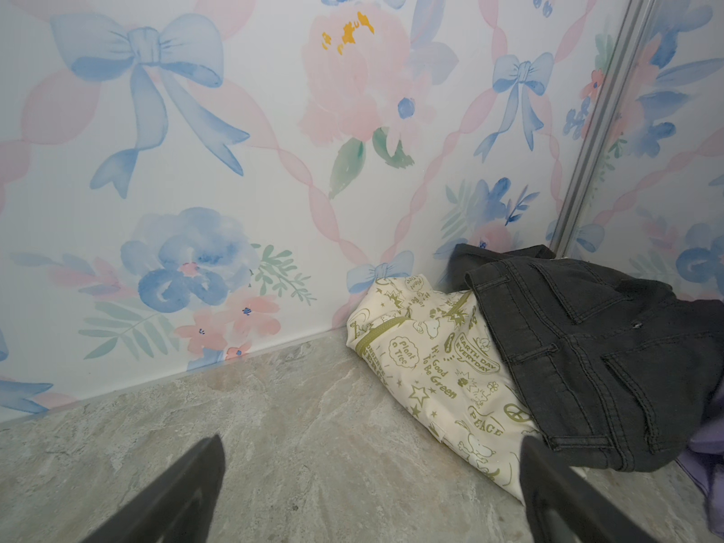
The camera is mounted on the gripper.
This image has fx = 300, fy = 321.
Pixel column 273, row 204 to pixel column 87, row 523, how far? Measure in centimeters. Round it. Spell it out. thirty-seven centimetres
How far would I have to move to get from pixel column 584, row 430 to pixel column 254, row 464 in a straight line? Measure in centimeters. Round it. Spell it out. thirty-five centimetres
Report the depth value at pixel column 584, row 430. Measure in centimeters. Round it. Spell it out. thirty-one centimetres
